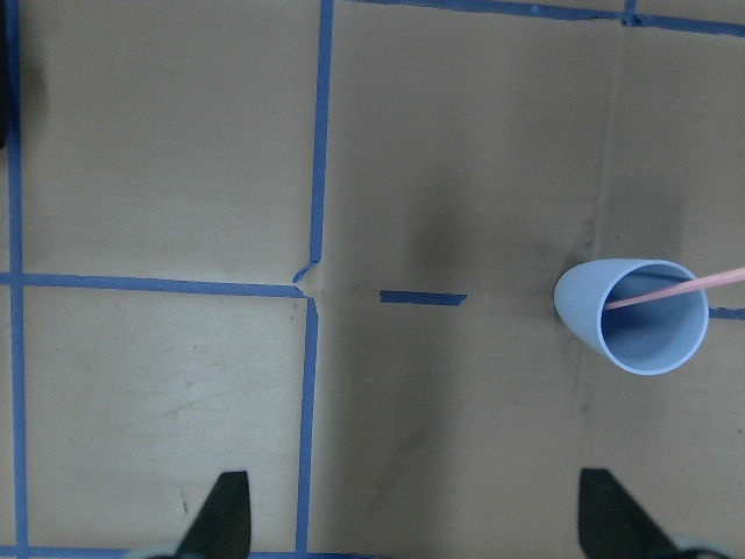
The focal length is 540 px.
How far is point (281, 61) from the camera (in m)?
0.427
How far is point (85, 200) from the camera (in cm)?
43.2
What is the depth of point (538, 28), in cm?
43.6
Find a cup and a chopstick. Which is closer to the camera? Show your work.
Cup: pixel (632, 316), depth ≈ 44.1 cm
Chopstick: pixel (688, 284), depth ≈ 35.0 cm
Depths: 35.0 < 44.1
Answer: chopstick
